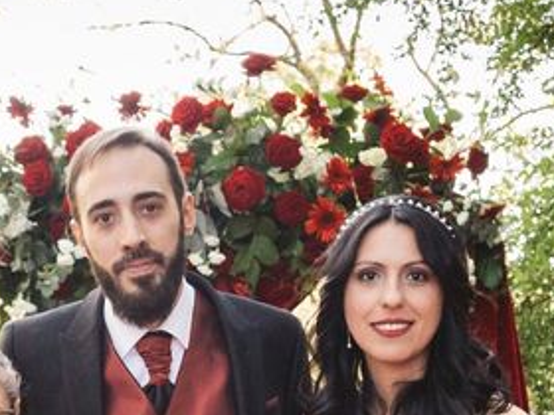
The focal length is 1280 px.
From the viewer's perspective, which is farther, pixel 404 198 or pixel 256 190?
pixel 256 190

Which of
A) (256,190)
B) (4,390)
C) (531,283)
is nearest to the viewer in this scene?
(4,390)

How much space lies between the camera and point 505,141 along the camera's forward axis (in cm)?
477

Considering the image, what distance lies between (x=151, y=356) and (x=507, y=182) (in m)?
2.84

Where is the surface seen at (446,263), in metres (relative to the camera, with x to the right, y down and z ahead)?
(0.36, 0.12, 2.73)

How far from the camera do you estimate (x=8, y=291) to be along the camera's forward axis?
3.61 metres

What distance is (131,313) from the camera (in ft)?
8.98

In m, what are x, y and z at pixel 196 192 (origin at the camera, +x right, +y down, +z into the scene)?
(-0.22, -0.04, 3.53)

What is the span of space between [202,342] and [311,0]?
13.0 metres

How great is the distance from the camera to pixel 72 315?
9.49 feet

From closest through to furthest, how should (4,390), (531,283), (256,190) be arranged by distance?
(4,390) → (256,190) → (531,283)

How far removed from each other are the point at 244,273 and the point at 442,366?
2.87 feet

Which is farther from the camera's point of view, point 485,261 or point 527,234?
point 527,234

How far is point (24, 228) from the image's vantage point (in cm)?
347

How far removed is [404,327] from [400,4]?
2.54m

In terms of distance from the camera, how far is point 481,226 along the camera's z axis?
3533 millimetres

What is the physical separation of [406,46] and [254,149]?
1.43 metres

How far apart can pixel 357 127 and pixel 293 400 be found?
1064mm

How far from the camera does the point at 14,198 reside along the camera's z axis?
3507 millimetres

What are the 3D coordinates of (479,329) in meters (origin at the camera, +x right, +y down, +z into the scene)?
(0.59, 0.35, 3.72)

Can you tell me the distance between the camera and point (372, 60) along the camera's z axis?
16505 millimetres

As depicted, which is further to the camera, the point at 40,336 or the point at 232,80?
the point at 232,80

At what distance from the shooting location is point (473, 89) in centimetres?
549
